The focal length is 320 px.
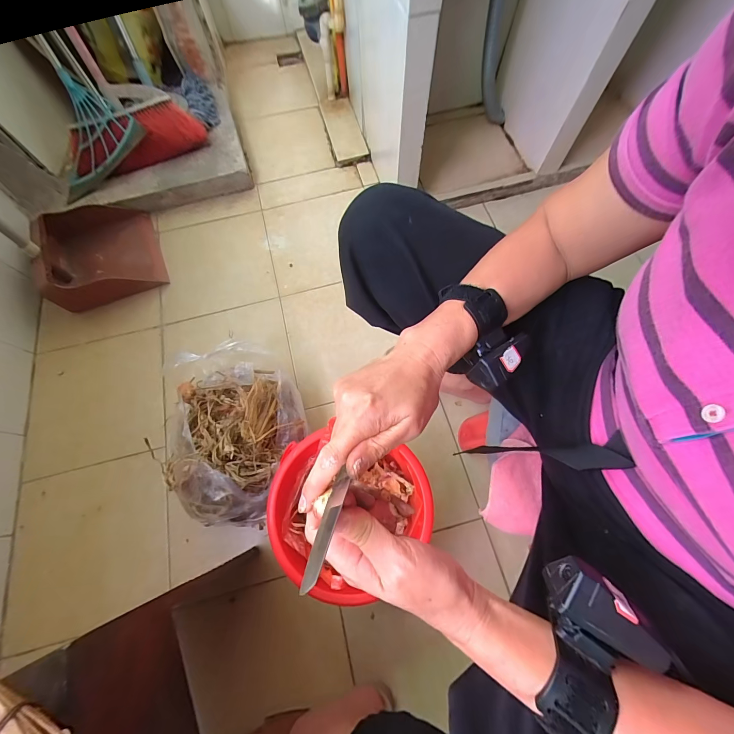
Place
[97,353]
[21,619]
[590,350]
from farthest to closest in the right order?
[97,353]
[21,619]
[590,350]

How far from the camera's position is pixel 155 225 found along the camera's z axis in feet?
2.90

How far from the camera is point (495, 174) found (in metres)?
0.96

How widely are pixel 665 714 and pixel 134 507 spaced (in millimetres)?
790

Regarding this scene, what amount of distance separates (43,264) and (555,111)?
52.59 inches

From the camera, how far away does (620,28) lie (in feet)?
1.93

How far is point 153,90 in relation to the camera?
0.85 meters

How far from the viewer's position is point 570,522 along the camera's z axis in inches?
13.13

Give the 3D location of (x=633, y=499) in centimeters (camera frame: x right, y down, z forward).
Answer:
(23.8, 11.8, 28.2)

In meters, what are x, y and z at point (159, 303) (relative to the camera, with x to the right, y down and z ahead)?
(-0.522, -0.159, 0.796)

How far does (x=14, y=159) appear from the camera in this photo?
0.78m

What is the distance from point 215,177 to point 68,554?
3.104ft

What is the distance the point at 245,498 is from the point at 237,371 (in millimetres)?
263

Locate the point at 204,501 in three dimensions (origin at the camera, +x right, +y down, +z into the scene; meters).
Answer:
(-0.273, 0.227, 0.532)

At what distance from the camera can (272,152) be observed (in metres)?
1.01

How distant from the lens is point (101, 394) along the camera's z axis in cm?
72.5

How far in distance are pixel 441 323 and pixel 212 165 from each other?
0.95 m

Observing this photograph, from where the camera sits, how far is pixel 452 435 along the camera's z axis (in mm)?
677

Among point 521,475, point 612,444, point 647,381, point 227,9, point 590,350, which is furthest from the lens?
point 227,9

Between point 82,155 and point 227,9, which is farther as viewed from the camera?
point 227,9

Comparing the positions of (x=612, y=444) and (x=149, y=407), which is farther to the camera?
(x=149, y=407)

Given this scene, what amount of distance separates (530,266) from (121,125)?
111.2 cm

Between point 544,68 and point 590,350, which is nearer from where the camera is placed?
point 590,350
